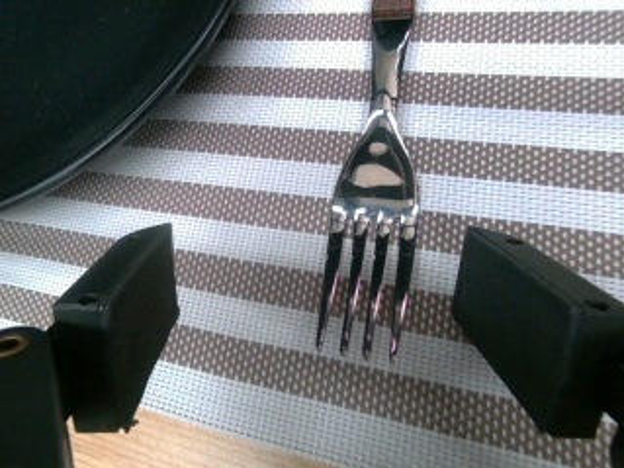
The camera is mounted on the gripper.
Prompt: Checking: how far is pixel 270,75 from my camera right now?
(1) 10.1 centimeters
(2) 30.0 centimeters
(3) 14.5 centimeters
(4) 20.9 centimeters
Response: 3

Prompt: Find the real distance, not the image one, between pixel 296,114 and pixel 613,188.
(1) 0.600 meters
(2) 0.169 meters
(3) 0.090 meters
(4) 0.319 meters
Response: 3

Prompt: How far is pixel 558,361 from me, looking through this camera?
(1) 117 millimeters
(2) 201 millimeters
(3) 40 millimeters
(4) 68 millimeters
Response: 4

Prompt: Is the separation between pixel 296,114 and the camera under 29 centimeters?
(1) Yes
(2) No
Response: 1

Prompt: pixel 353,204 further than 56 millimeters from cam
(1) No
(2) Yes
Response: 2

